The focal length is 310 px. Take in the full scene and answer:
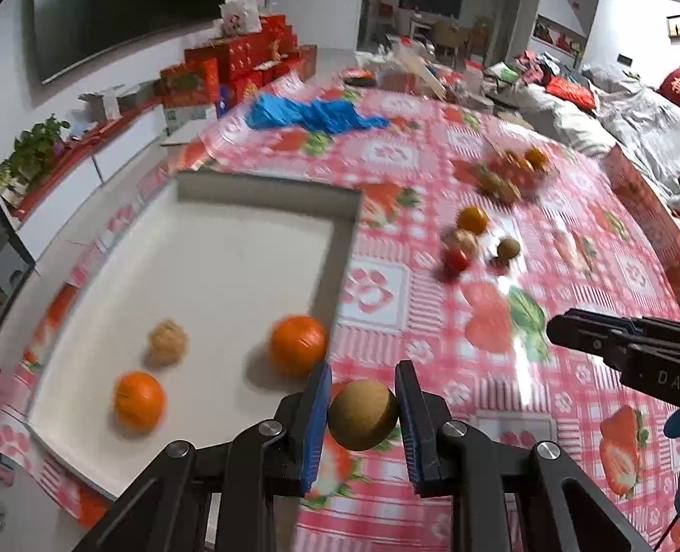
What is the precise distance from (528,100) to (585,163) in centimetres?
191.6

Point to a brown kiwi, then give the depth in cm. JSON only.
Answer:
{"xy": [363, 414], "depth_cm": 9.9}

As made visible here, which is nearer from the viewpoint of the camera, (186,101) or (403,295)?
(403,295)

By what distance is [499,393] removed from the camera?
0.194 m

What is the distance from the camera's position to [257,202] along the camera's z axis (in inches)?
12.03

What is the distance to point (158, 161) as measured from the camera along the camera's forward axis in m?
1.421

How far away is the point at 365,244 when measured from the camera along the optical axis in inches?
11.27

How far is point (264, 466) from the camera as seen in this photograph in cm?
6.3

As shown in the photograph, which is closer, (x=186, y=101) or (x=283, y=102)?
(x=283, y=102)

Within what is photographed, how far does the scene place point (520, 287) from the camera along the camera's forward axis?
0.857 ft

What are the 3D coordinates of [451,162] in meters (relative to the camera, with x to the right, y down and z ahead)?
(0.160, -0.168, 0.410)

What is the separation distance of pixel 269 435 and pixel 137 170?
1801 mm

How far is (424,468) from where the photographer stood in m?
0.065

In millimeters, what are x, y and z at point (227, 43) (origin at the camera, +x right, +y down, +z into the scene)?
(-718, -1428, 1417)

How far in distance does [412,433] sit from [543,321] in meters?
0.227

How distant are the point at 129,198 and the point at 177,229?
67 mm

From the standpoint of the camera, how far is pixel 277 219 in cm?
29.6

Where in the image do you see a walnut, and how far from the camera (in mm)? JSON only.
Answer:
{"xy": [167, 342], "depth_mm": 180}

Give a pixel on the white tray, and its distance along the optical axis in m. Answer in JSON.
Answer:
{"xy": [209, 268], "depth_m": 0.253}

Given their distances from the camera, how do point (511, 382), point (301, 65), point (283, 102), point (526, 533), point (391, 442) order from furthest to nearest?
point (301, 65) → point (283, 102) → point (511, 382) → point (391, 442) → point (526, 533)
